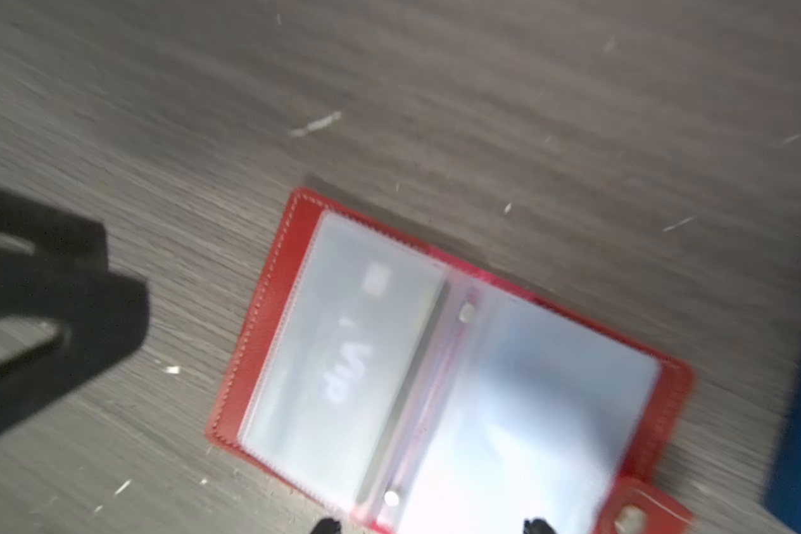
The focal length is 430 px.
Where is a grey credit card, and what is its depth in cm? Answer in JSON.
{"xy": [344, 360], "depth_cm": 16.7}
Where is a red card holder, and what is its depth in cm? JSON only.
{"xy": [273, 280], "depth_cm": 17.4}
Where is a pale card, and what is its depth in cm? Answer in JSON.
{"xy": [536, 413], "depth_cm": 15.4}
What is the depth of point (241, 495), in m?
0.180
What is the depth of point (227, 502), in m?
0.181
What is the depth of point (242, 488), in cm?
18.0
